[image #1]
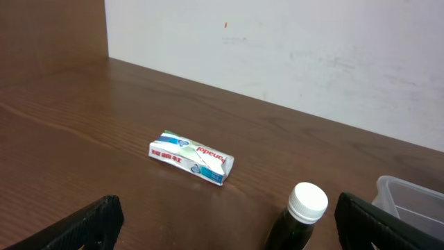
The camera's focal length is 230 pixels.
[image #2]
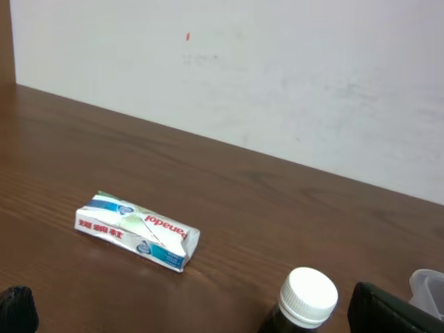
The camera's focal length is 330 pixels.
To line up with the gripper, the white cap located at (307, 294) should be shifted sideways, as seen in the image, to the left.
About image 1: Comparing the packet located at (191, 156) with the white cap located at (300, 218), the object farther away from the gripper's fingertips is the packet.
